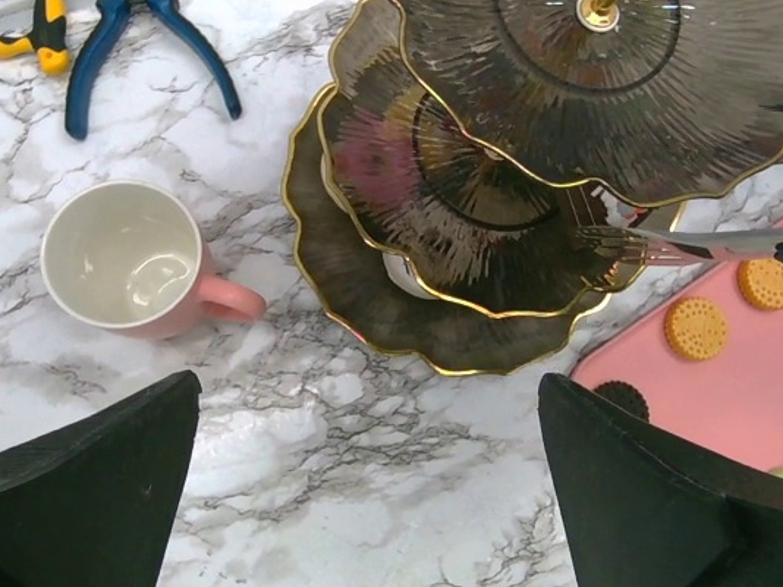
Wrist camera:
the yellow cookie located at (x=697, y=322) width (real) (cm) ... 4.9
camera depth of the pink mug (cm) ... 37.9
